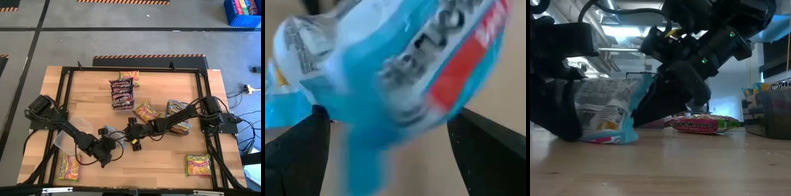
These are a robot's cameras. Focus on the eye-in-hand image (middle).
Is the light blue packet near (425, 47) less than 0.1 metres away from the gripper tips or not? Yes
